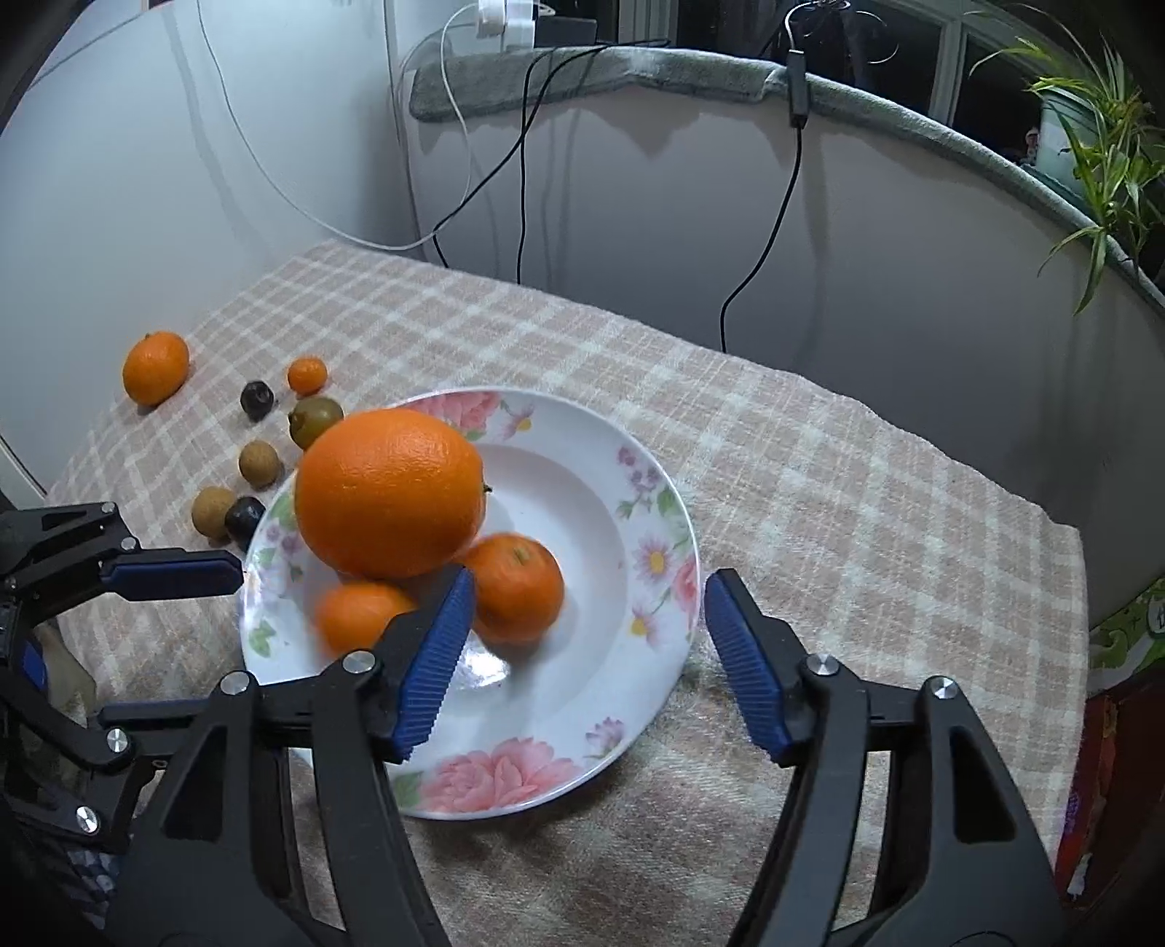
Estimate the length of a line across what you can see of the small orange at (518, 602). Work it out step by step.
Physical size ≈ 3.9 cm
Edge pixels: (503, 533), (527, 644)
Size in the image = √((527 − 503)² + (644 − 533)²) = 114 px
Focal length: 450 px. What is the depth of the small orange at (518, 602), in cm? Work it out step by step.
Depth = focal length × physical size ÷ size in the image = 450 × 3.9 ÷ 114 = 15.4 cm
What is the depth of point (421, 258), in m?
0.60
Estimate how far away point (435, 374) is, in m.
0.27
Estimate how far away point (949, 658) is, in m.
0.14
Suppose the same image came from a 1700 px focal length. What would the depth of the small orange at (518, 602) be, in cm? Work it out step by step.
Depth = focal length × physical size ÷ size in the image = 1700 × 3.9 ÷ 114 = 58.2 cm
